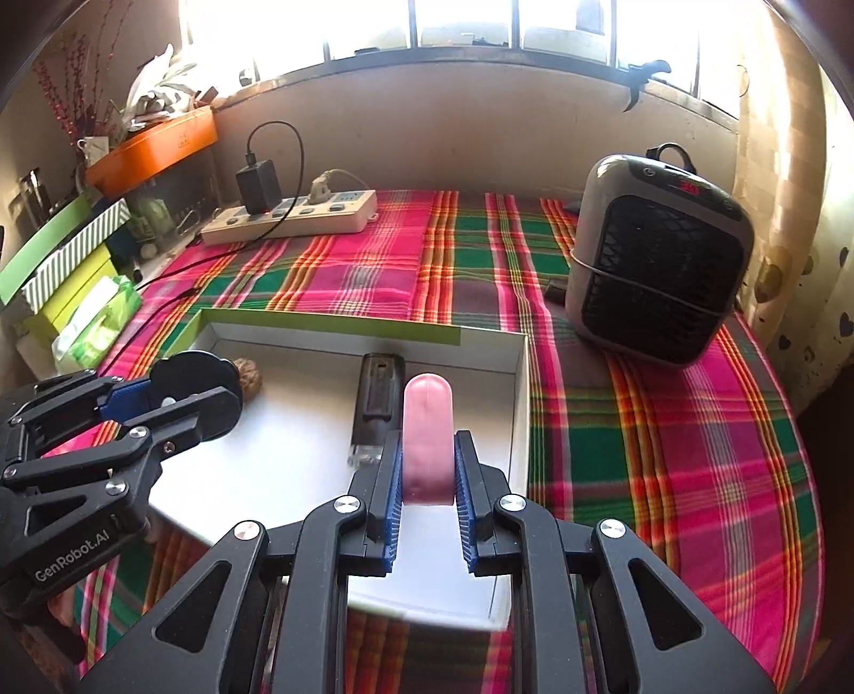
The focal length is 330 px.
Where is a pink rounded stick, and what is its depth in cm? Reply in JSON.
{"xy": [428, 405], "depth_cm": 11.4}
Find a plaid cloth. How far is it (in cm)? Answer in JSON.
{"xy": [695, 456], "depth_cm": 14.8}
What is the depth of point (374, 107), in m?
0.369
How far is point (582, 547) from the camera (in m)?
0.064
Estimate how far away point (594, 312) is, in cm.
18.7
